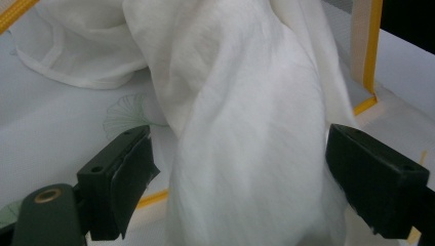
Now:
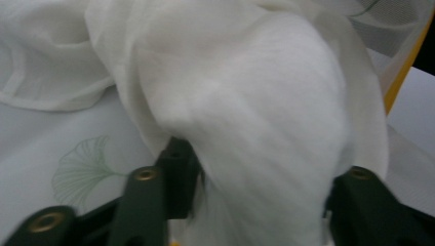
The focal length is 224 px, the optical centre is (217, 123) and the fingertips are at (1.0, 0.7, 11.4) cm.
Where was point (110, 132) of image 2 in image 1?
[145, 91]
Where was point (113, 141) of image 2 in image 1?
[149, 98]
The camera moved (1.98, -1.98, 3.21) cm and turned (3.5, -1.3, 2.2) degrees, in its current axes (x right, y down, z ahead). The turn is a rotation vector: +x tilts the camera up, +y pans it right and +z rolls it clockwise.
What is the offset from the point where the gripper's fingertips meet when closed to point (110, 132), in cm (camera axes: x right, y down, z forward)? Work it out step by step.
In image 1: (145, 91)
Lens distortion: small
Without the rotation = (145, 91) rotated by (-3.5, 1.3, -2.2) degrees = (150, 108)
Shift in x = 150 - 110 = 40 px
Pixels from centre = 150 - 217 = -67 px
Depth = (focal length * move right - pixels from centre * move ahead) / shift = (224 * 1.98 - (-67) * 3.21) / 40 = (443.52 - (-215.07)) / 40 = 658.59 / 40 = 16.5 cm
Right of the camera = (x - centre x) * depth / focal length = (110 - 217) * 16.5 / 224 = -7.9 cm
Down from the camera = (y - centre y) * depth / focal length = (132 - 123) * 16.5 / 224 = 0.7 cm
From the fingertips = (right, down, depth) - fingertips = (-7.9, 0.7, 16.5) - (1.0, 0.7, 11.4) = (-8.9, 0.0, 5.1) cm
Would the fingertips close on that exact spot? no
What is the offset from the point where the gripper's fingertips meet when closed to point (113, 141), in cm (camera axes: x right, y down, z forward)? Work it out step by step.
In image 1: (149, 98)
Lens distortion: small
Without the rotation = (149, 98) rotated by (-3.5, 1.3, -2.2) degrees = (154, 114)
Shift in x = 154 - 113 = 41 px
Pixels from centre = 154 - 217 = -63 px
Depth = (focal length * move right - pixels from centre * move ahead) / shift = (224 * 1.98 - (-63) * 3.21) / 41 = (443.52 - (-202.23)) / 41 = 645.75 / 41 = 15.8 cm
Right of the camera = (x - centre x) * depth / focal length = (113 - 217) * 15.8 / 224 = -7.3 cm
Down from the camera = (y - centre y) * depth / focal length = (141 - 123) * 15.8 / 224 = 1.3 cm
From the fingertips = (right, down, depth) - fingertips = (-7.3, 1.3, 15.8) - (1.0, 0.7, 11.4) = (-8.3, 0.6, 4.4) cm
Would the fingertips close on that exact spot? no
